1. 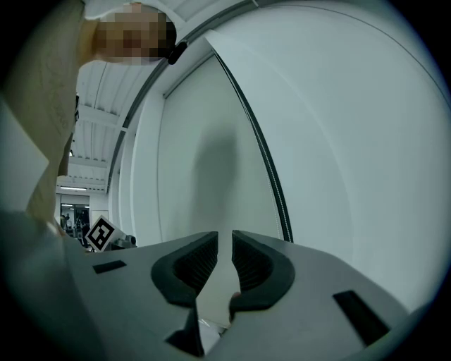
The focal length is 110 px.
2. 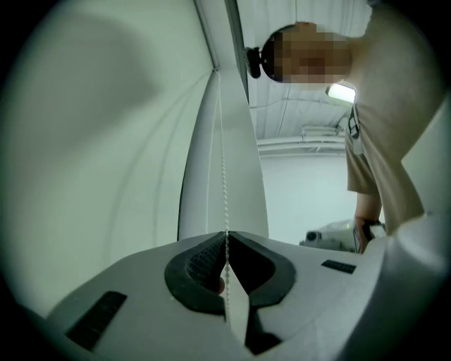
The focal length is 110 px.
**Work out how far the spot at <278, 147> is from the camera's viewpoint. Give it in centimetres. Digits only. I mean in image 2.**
168.5

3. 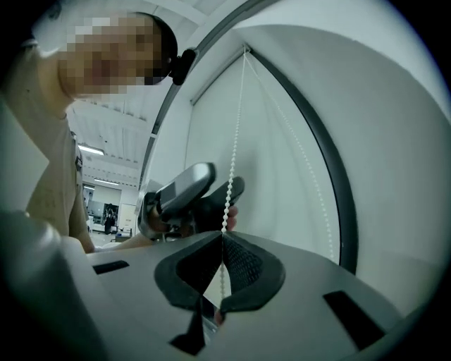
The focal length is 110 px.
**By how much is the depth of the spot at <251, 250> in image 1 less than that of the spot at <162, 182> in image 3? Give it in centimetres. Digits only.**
56.6

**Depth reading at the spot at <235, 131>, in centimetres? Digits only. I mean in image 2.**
34.6

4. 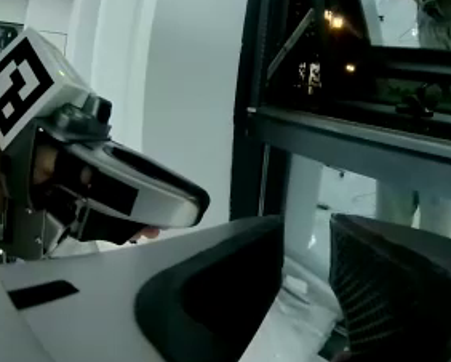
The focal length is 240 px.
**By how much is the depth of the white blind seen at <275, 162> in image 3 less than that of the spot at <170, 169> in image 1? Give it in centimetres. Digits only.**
41.0

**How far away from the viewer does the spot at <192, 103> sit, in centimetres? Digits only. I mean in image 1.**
70.4

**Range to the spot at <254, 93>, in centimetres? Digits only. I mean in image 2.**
106.2

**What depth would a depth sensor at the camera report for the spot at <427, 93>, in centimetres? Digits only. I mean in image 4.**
55.5

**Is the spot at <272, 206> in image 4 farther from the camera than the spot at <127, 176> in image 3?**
Nope

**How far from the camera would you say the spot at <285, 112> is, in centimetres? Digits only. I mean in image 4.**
57.8

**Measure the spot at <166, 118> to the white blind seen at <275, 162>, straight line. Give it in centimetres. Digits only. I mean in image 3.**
92.1

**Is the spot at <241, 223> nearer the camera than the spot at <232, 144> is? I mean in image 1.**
Yep

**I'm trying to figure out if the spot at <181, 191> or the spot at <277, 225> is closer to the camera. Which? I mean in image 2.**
spot at <181, 191>

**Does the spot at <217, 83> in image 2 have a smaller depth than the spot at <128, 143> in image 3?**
Yep

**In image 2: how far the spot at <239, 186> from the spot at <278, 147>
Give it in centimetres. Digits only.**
174.7

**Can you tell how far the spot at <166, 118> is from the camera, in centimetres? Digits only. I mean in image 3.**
76.7

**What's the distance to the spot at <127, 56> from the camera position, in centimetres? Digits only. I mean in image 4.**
120.4

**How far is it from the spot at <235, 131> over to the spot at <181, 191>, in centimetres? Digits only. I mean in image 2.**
26.4

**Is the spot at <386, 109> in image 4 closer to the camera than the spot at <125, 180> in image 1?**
Yep

